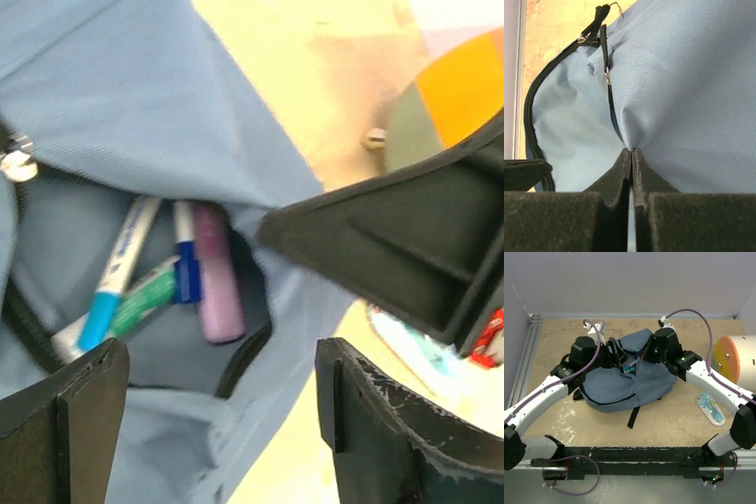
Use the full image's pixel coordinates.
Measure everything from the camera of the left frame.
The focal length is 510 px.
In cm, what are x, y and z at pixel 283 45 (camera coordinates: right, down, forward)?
(3.4, -22.2, 55.6)

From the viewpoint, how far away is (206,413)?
0.779 feet

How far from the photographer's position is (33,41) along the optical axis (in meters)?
0.235

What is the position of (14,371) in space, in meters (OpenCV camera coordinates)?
(-0.120, 0.060, 0.255)

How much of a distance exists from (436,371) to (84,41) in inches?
19.32

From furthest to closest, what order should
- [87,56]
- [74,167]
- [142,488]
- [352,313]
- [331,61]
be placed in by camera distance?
[331,61] → [352,313] → [142,488] → [87,56] → [74,167]

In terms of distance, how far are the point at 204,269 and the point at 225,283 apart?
0.014 metres

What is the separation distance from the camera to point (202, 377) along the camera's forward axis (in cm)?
28.5

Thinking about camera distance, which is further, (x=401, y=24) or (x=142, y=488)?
(x=401, y=24)

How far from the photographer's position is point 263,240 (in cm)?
20.0

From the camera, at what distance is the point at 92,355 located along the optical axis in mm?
123

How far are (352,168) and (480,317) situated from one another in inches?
16.93

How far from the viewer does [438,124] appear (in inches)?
20.00

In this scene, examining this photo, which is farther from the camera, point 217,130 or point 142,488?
point 142,488

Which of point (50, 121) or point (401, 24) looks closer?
point (50, 121)

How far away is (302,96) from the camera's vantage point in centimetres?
55.5

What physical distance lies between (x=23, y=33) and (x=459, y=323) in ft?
0.736

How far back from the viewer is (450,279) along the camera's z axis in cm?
18.1

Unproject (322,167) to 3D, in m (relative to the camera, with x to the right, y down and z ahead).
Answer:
(0.075, -0.089, 0.546)

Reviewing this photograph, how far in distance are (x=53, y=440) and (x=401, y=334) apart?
50.4 cm

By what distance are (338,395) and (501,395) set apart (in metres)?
0.612

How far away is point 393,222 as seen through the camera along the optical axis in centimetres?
18.4

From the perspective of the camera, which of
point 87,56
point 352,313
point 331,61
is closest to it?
point 87,56
